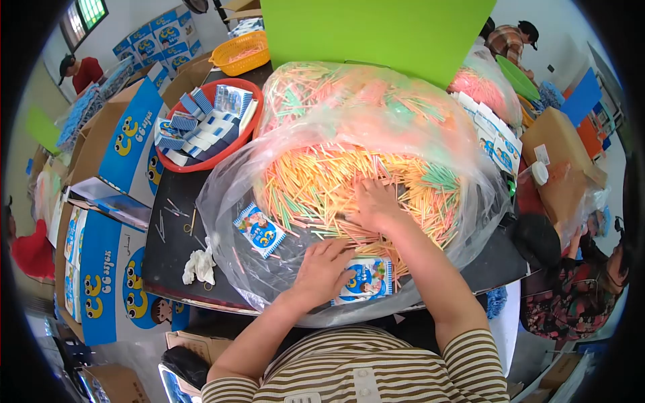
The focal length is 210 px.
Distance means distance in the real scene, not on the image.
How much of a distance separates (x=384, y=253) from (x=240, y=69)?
707 mm

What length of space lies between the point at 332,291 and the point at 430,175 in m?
0.334

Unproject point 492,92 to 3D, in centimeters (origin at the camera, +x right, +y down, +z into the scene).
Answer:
(62.3, -39.7, 49.5)

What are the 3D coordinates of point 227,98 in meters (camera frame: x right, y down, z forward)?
(-0.233, -0.250, 0.428)

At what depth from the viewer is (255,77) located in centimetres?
59.3

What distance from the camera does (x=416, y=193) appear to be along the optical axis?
17.46 inches

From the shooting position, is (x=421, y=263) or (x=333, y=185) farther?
(x=333, y=185)

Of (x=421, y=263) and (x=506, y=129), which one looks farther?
(x=506, y=129)

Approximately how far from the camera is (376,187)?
400mm

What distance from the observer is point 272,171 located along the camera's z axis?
0.431 meters

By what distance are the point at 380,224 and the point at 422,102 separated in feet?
1.065

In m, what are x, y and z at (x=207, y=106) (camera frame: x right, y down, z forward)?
(-0.287, -0.233, 0.422)

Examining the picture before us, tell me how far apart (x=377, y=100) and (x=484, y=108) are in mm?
503

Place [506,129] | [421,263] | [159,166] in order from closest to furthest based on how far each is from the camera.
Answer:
[421,263]
[159,166]
[506,129]

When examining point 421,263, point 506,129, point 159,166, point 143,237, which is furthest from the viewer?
point 506,129

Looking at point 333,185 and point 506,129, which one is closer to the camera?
point 333,185

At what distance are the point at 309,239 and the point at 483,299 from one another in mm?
497

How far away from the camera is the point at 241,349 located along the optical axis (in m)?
0.242

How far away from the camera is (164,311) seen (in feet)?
1.333

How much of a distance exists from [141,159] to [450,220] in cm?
76.5

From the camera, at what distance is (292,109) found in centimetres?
38.9

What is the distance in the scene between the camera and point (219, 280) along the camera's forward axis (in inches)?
14.55

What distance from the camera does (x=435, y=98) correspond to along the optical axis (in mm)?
428
